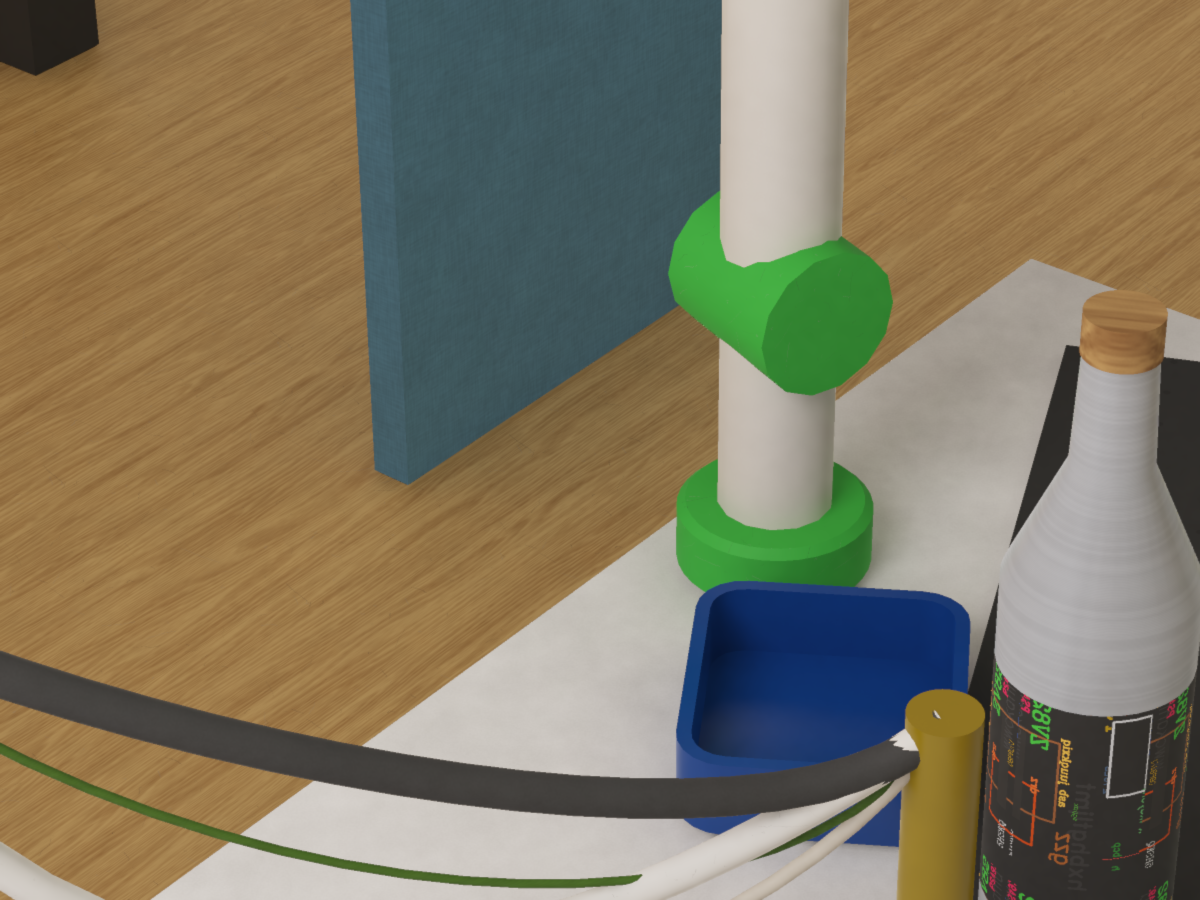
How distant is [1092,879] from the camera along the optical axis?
1327 millimetres

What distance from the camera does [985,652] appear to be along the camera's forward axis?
157.0 centimetres

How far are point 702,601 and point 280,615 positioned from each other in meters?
1.675

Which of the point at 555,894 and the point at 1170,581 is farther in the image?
the point at 555,894

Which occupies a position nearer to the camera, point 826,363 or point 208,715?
point 208,715

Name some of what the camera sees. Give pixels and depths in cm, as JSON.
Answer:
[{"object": "tray", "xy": [810, 680], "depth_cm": 154.8}]

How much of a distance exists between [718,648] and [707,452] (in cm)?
184.4

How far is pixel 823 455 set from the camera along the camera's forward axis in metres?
1.586

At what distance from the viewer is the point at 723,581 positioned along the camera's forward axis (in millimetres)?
1597

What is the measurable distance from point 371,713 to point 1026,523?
5.946 ft

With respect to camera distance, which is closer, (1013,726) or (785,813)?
(785,813)

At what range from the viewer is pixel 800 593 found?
1547mm

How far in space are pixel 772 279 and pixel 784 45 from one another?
108 millimetres

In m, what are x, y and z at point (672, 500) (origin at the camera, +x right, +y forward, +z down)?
(0.069, 3.332, 0.048)

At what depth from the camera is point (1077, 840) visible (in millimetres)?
1317

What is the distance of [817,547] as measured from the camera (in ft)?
5.203

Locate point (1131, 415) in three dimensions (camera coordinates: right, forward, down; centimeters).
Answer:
(18.9, 124.0, -1.2)

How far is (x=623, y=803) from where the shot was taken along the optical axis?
3.702ft
